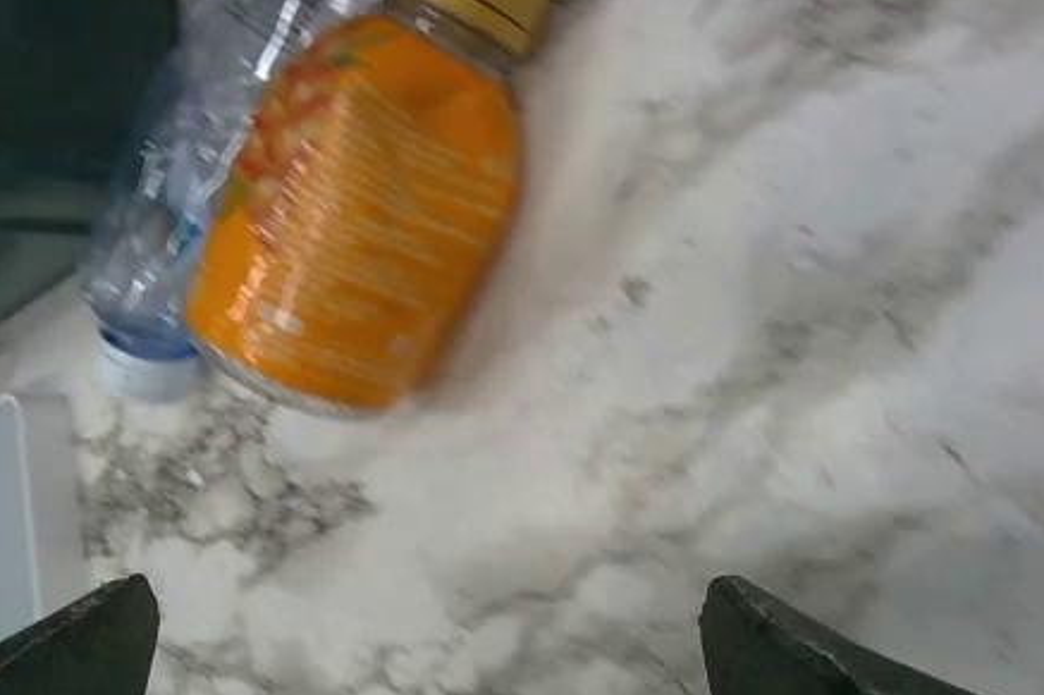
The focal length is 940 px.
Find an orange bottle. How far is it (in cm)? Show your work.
Location: (371, 192)
Opposite edges: (262, 105), (505, 227)
Size in the image = sqrt((505 - 262)^2 + (227 - 105)^2) = 272 px
True size ≈ 6.5 cm
Depth = focal length * true size / size in the image = 940 * 6.5 / 272 = 22.5 cm
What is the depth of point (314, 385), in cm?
22.9
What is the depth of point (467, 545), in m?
0.262
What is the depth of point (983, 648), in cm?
18.2
